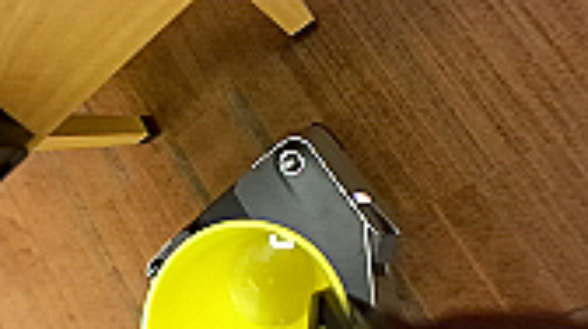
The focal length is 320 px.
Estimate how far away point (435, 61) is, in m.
0.796
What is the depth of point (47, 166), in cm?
147.4
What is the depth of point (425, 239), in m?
0.858
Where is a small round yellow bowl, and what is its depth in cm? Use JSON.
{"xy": [239, 278], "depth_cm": 17.2}
